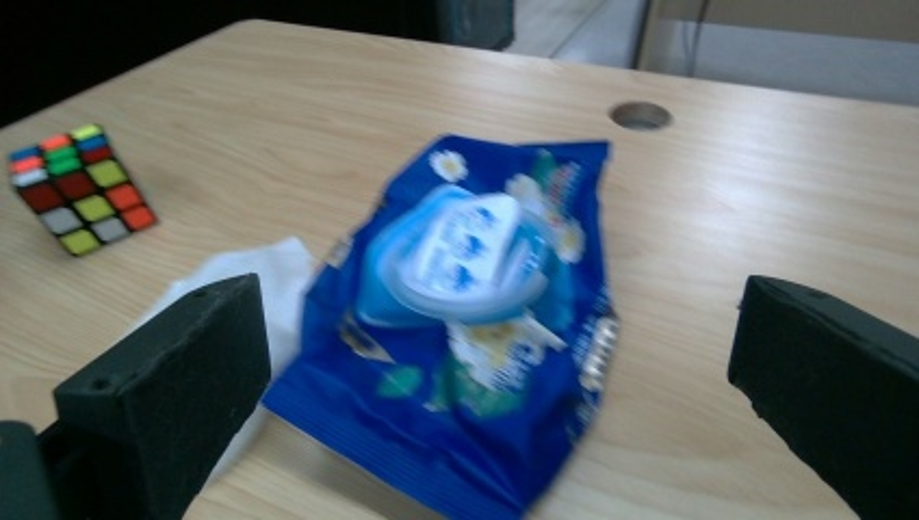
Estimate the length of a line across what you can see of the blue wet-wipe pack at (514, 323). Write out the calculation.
True size ≈ 14.3 cm
Edge pixels: (360, 230), (603, 376)
Size in pixels = √((603 - 360)² + (376 - 230)²) = 283 px
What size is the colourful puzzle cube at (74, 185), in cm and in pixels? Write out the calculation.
True size ≈ 7.5 cm
Edge pixels: (47, 140), (108, 242)
Size in pixels = √((108 - 47)² + (242 - 140)²) = 119 px
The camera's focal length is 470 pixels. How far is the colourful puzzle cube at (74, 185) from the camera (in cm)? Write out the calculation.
Depth = focal length · true size / size in pixels = 470 · 7.5 / 119 = 29.6 cm
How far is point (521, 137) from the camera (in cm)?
38.0
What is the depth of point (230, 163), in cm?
38.3
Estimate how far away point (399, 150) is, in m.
0.379
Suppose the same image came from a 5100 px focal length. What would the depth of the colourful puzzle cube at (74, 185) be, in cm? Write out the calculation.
Depth = focal length · true size / size in pixels = 5100 · 7.5 / 119 = 321.4 cm
